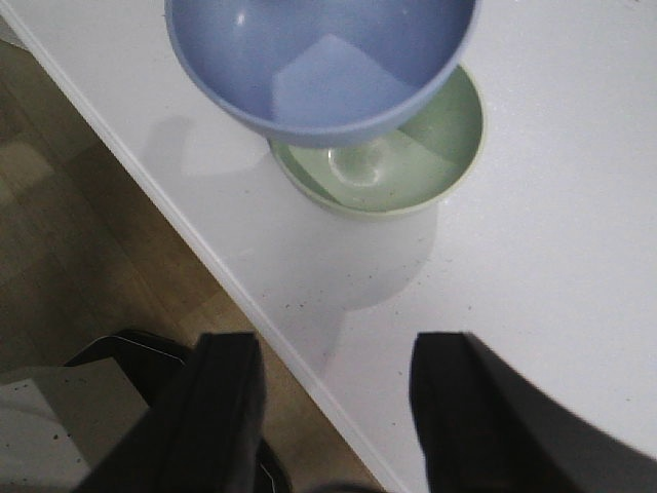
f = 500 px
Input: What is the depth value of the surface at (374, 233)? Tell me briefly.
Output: The surface at (374, 233) has a depth from the camera of 13.5 inches.
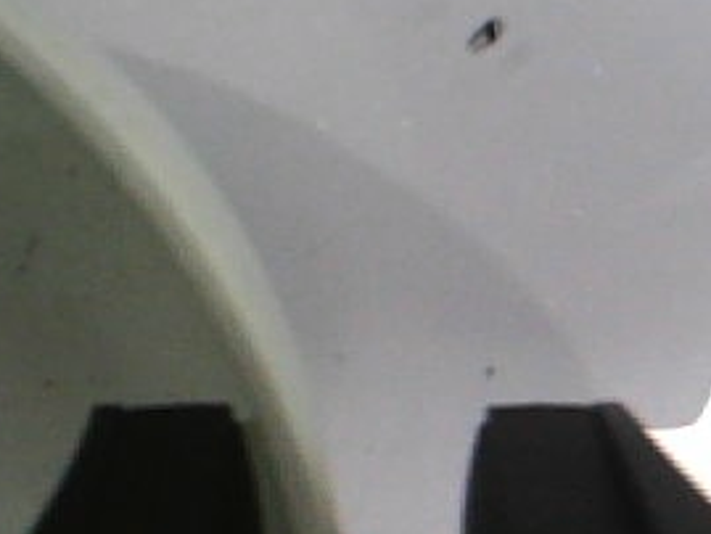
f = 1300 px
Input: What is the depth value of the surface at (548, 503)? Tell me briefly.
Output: The surface at (548, 503) has a depth from the camera of 3.8 inches.
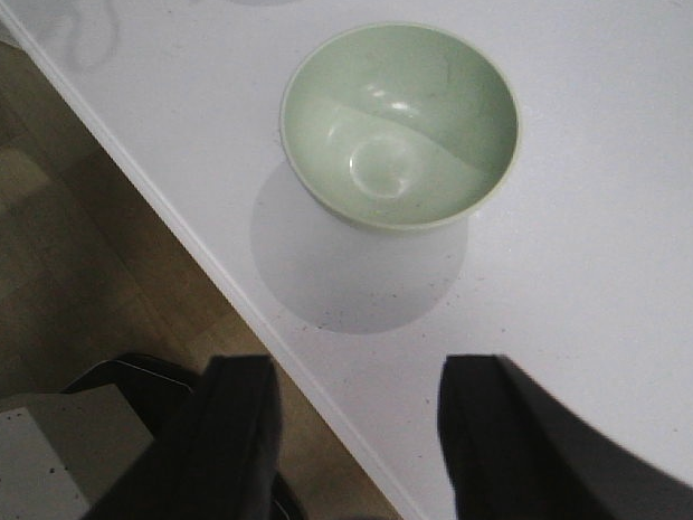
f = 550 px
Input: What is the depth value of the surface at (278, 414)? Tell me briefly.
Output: The surface at (278, 414) has a depth from the camera of 4.3 inches.
